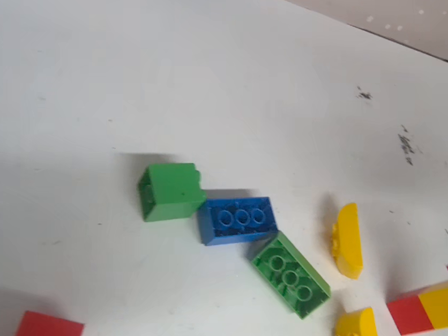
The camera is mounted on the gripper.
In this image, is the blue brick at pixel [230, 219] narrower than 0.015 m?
No.
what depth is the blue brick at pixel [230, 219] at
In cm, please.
29.5 cm or so.
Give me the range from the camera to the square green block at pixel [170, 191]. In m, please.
0.266 m.
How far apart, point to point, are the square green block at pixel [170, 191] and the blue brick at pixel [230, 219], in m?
Looks like 0.057 m.
